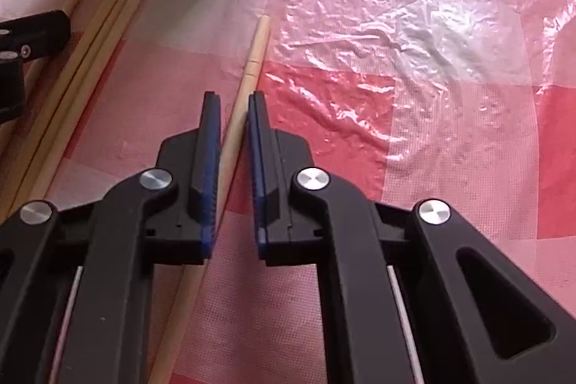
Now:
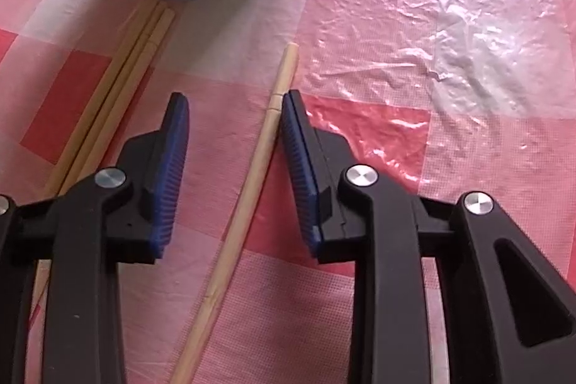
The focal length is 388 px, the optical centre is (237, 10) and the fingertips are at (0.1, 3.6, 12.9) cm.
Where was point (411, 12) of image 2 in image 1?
out of view
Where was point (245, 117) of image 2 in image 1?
[220, 84]
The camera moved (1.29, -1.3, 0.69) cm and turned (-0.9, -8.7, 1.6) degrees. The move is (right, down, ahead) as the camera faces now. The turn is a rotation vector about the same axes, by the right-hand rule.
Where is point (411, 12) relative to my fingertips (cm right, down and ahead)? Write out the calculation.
Same point in image 1: out of view, so can't triangulate
Depth by eye ≈ 13.9 cm
Right of the camera ≈ 6.7 cm
Down from the camera ≈ 0.1 cm
Offset = (right, down, depth) - fingertips = (6.7, 0.1, 13.9) - (0.1, 3.6, 12.9) = (6.6, -3.5, 1.0) cm
Between the fingers? no
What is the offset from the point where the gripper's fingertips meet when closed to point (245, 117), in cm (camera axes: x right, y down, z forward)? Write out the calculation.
Same point in image 1: (220, 84)
Lens distortion: small
With the camera's turn undone = (220, 84) rotated by (0.9, 8.7, -1.6) degrees = (281, 78)
Disparity in y = 78 - 117 = -39 px
Pixels from centre = 78 - 10 = 68 px
Depth = (focal length · move down - pixels from centre · move ahead) / disparity = (388 · (-1.3) - 68 · 0.69) / (-39) = (-504.4 - 46.92) / (-39) = -551.32 / (-39) = 14.1 cm
Right of the camera = (x - centre x) · depth / focal length = (245 - 237) · 14.1 / 388 = 0.3 cm
Down from the camera = (y - centre y) · depth / focal length = (117 - 10) · 14.1 / 388 = 3.9 cm
Offset = (right, down, depth) - fingertips = (0.3, 3.9, 14.1) - (0.1, 3.6, 12.9) = (0.2, 0.3, 1.2) cm
Between the fingers? maybe
